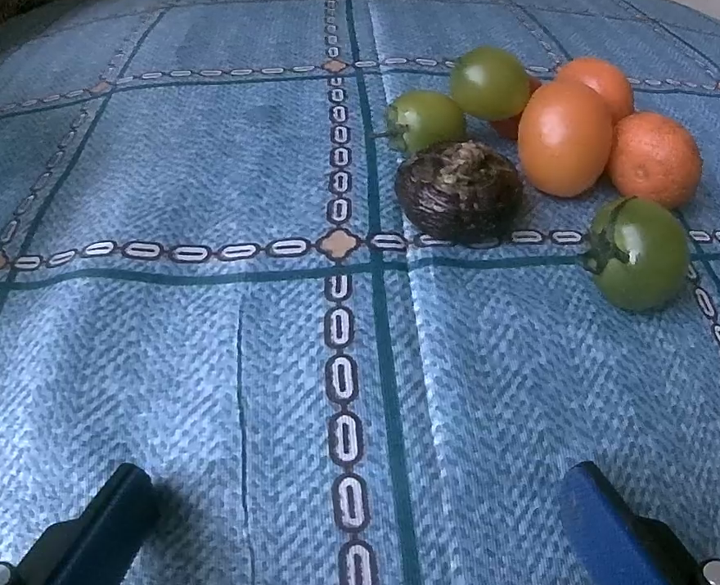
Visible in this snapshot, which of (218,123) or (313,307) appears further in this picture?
(218,123)

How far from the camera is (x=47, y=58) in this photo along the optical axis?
269mm

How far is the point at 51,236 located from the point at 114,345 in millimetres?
62

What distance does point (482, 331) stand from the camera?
0.447 ft

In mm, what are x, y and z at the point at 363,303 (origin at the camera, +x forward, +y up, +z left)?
(143, -3, -1)

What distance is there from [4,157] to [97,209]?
88 mm

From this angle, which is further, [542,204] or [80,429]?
[542,204]

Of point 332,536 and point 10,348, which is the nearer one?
point 332,536

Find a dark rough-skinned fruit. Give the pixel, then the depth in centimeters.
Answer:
(461, 192), 14.8 centimeters

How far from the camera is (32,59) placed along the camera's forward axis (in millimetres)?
271

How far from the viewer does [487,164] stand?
0.152 m

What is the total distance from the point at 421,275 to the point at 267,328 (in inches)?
1.89

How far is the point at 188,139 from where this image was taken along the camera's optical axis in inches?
7.68

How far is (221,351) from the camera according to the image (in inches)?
5.15

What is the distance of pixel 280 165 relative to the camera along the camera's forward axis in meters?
0.185

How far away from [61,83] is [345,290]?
228 millimetres

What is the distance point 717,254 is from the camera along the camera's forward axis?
16.1cm

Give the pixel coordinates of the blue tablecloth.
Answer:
(197, 366)

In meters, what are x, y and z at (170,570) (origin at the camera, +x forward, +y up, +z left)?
(0.094, -0.061, 0.042)
